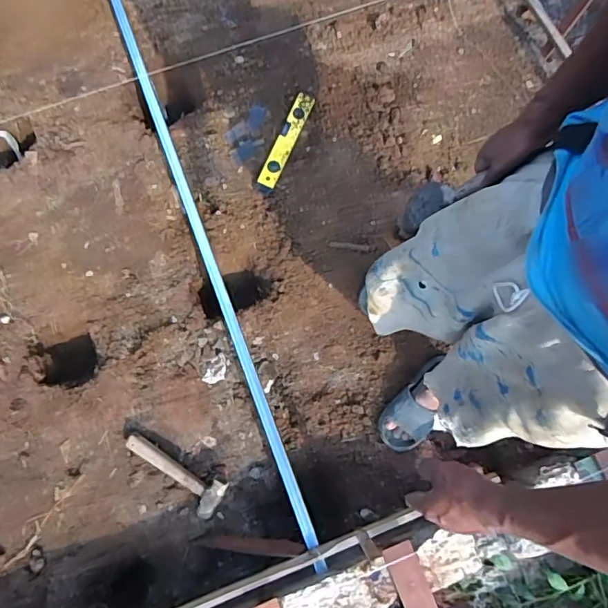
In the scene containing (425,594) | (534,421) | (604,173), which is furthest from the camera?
(425,594)

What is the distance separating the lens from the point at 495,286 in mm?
564

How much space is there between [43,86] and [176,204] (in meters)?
0.51

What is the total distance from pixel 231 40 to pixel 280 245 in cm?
62.6

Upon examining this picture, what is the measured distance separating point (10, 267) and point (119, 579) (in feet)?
2.66

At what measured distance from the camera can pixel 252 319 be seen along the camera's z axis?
1.25 metres

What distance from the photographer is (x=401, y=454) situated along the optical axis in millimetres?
1143

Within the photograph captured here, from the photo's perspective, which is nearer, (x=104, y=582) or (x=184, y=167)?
(x=104, y=582)

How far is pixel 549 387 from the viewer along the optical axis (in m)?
0.55

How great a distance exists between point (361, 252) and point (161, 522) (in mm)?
813

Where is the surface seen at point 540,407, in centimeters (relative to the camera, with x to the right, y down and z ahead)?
(28.1, 12.3, 57.8)

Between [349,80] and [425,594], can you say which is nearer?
[425,594]

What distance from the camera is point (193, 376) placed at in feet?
3.99

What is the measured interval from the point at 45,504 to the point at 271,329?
2.181 ft

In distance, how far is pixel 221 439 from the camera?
1191mm

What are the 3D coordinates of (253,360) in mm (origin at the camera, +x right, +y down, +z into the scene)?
(-128, 142, 1230)

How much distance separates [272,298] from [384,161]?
1.555 feet

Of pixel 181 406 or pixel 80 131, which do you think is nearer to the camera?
pixel 181 406

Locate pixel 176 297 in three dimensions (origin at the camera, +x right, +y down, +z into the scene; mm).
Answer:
(-329, -17, 1258)

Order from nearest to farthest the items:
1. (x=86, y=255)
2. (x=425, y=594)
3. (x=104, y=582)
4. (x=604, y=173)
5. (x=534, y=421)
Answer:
(x=604, y=173), (x=534, y=421), (x=425, y=594), (x=104, y=582), (x=86, y=255)

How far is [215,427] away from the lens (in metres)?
1.20

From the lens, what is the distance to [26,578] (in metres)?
1.08

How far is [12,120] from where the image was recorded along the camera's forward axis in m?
1.35
